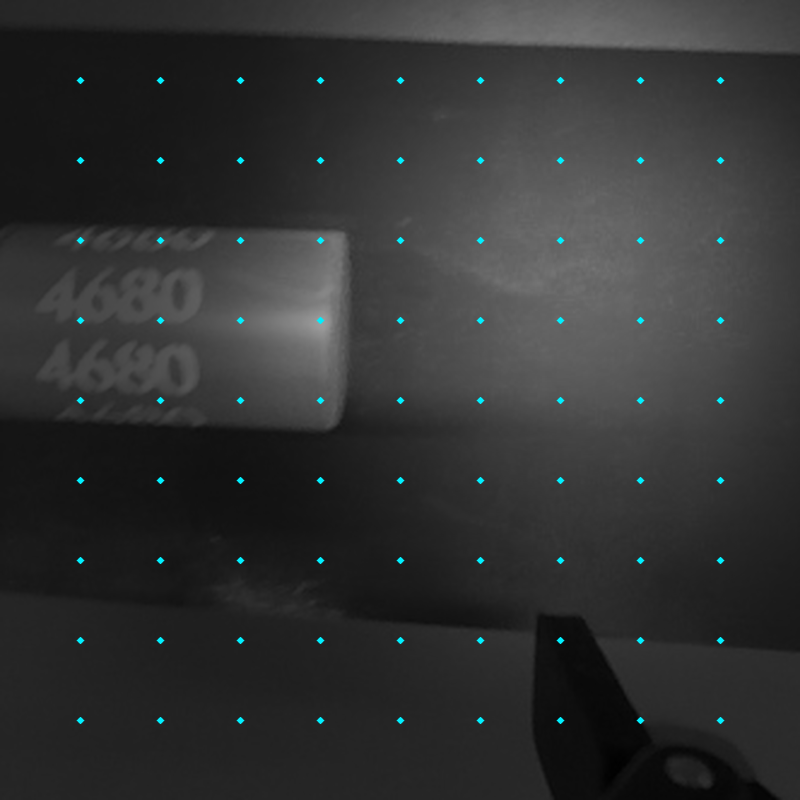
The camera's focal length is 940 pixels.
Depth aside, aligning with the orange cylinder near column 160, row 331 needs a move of 0.8 centimeters to the left and 6.3 centimeters up.
